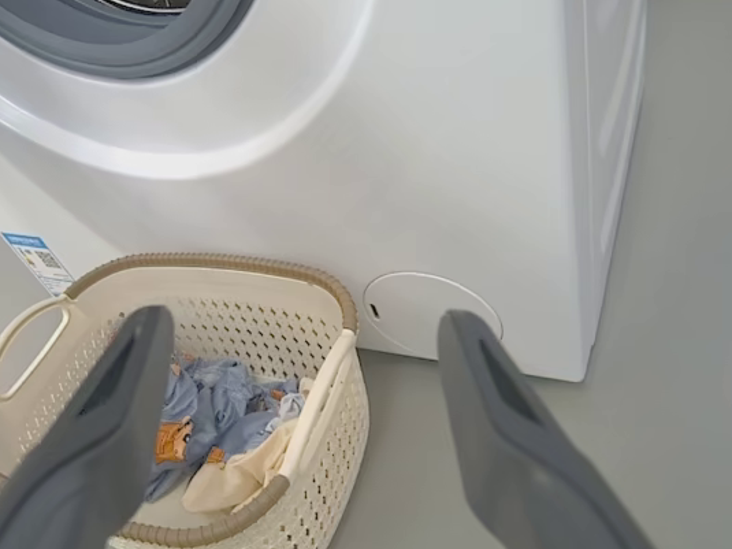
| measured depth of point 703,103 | 70.9 cm. |
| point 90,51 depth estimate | 44.1 cm. |
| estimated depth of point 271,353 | 57.2 cm. |
